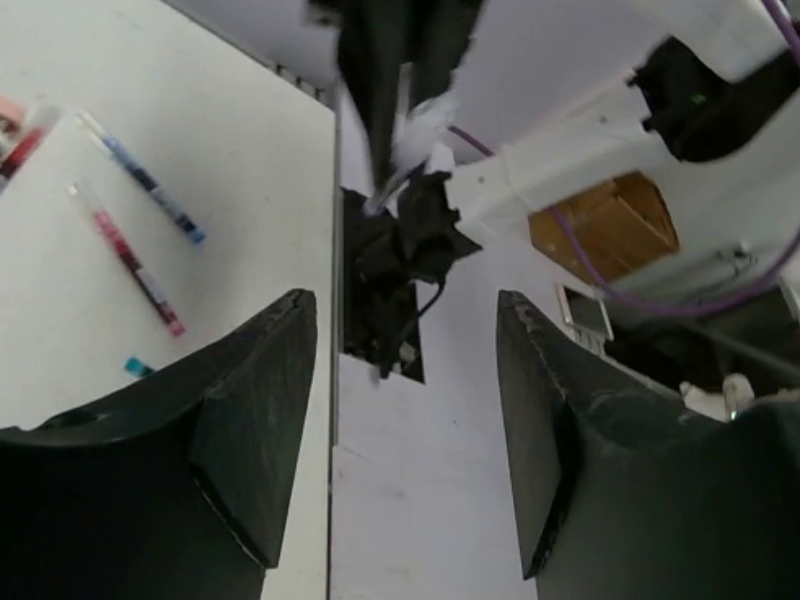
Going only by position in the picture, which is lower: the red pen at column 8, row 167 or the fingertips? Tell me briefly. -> In the picture, the fingertips appear lower than the red pen at column 8, row 167.
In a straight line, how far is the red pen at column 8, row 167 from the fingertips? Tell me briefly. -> 42 centimetres, roughly.
